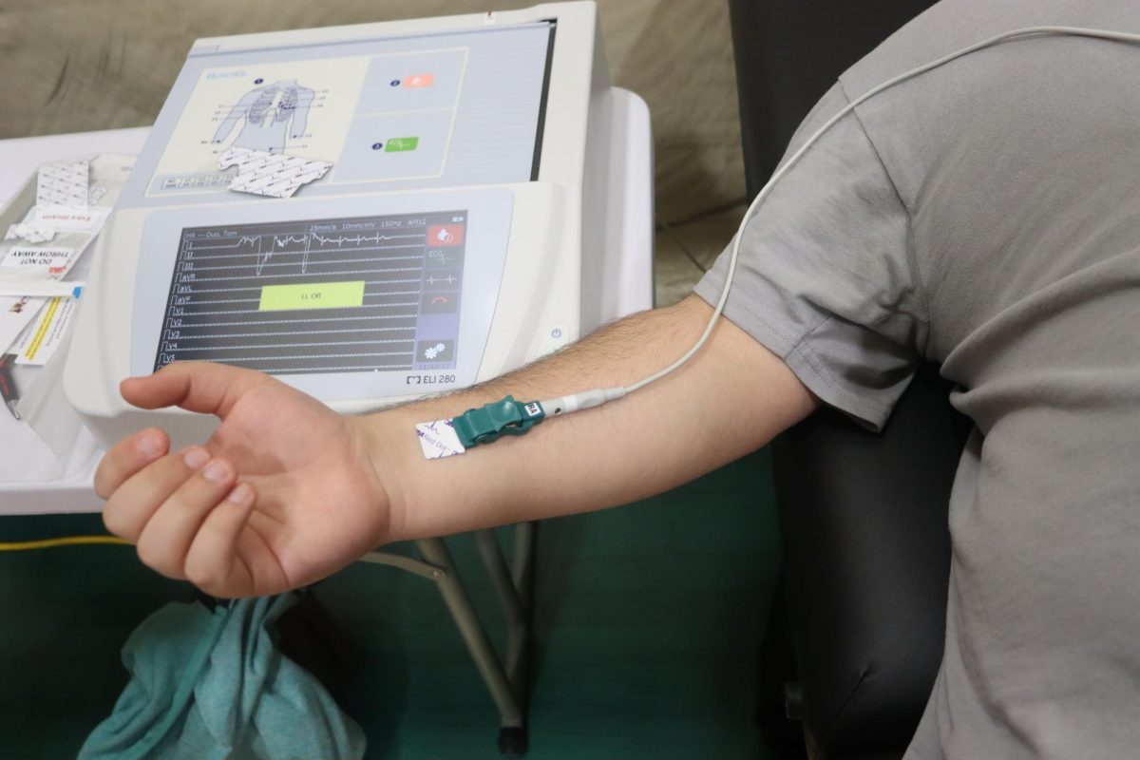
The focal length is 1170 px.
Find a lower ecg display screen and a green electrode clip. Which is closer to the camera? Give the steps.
Lower ecg display screen: at (318, 295), depth ≈ 78.6 cm
Green electrode clip: at (497, 421), depth ≈ 70.7 cm
Compare the depths: 70.7 < 78.6
Answer: green electrode clip
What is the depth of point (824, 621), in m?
0.750
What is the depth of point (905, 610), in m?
0.727
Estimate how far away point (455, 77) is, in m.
0.881
